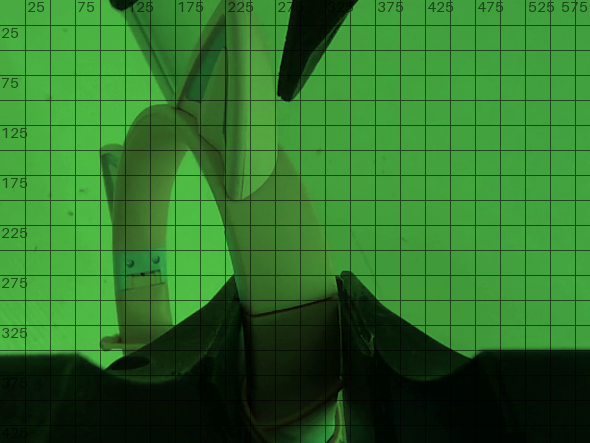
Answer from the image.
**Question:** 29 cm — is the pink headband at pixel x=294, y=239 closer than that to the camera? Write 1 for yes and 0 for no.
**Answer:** 1

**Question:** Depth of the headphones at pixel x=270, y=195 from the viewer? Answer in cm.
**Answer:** about 11.9 cm

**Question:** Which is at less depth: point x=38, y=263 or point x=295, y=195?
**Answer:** point x=295, y=195

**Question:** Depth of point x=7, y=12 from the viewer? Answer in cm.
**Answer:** about 37.3 cm

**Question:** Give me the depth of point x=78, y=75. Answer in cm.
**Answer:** about 43.0 cm

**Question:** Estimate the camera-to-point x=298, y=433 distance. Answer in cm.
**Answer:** about 11.6 cm

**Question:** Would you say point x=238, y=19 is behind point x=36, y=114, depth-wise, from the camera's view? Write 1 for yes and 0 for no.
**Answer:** 0

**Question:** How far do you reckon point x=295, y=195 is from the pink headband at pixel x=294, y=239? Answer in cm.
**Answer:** about 1.2 cm

